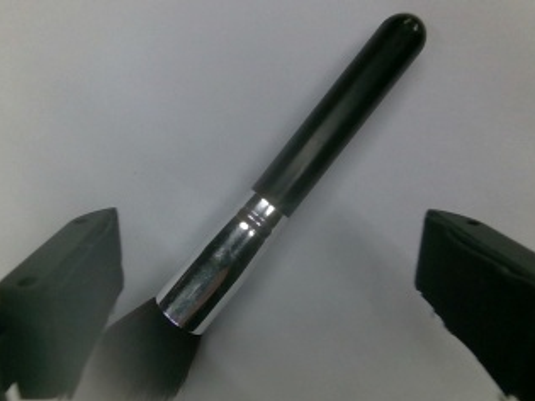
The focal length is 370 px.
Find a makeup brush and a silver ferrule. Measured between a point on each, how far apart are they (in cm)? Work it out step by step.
Makeup brush: at (150, 344), depth ~ 12.2 cm
Silver ferrule: at (192, 299), depth ~ 12.4 cm
Gap in the image plane ~ 2.0 cm
Depth gap = 12.4 - 12.2 = 0.2 cm
Total distance = sqrt(gap in the image plane**2 + depth gap**2) = sqrt(2.0**2 + 0.2**2) = 2.0 cm
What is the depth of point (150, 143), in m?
0.14
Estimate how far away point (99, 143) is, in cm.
14.3
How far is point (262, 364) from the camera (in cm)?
14.2
